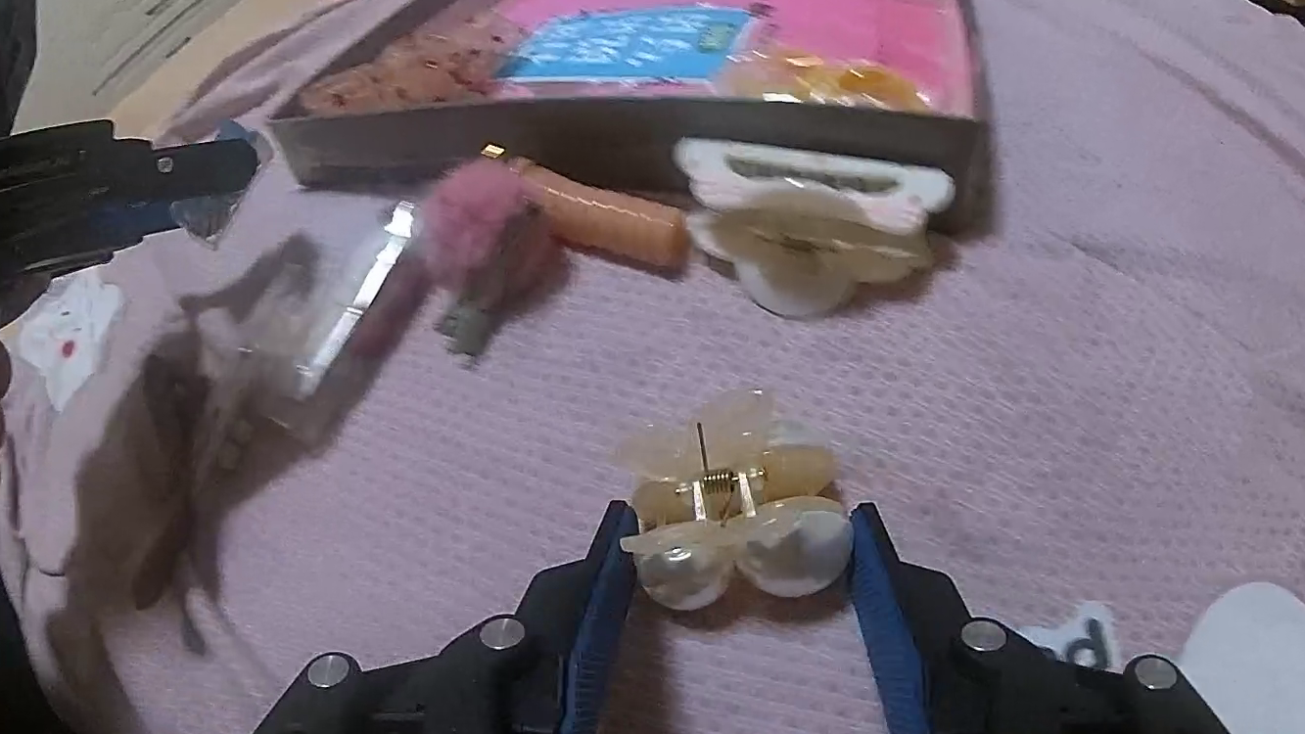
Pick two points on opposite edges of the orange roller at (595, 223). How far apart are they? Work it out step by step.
Actual size ≈ 1.9 cm
Edge pixels: (586, 251), (606, 190)
Size in pixels = √((606 - 586)² + (251 - 190)²) = 64 px
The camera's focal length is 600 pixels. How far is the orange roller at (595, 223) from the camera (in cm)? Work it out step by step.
Depth = focal length × actual size / size in pixels = 600 × 1.9 / 64 = 17.8 cm
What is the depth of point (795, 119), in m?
0.156
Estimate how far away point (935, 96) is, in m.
0.217
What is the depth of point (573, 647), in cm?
7.5
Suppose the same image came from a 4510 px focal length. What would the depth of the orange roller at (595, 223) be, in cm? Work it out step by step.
Depth = focal length × actual size / size in pixels = 4510 × 1.9 / 64 = 133.9 cm
